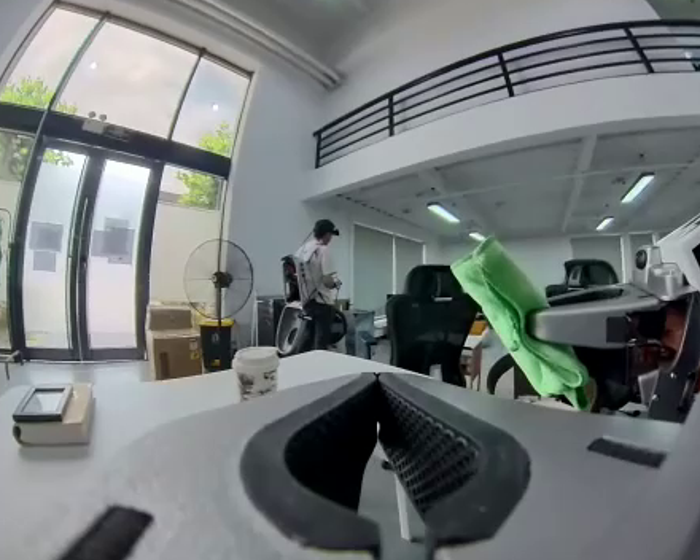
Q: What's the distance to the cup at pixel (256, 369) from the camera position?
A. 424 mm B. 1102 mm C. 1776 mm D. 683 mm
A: A
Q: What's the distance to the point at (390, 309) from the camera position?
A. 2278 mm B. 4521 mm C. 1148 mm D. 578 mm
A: C
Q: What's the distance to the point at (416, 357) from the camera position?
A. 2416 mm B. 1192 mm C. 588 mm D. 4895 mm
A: B
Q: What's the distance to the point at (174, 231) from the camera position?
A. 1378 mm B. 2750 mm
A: B
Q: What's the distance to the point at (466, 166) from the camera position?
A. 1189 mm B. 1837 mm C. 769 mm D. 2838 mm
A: D
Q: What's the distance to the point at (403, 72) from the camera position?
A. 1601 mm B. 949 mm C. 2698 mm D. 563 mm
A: C
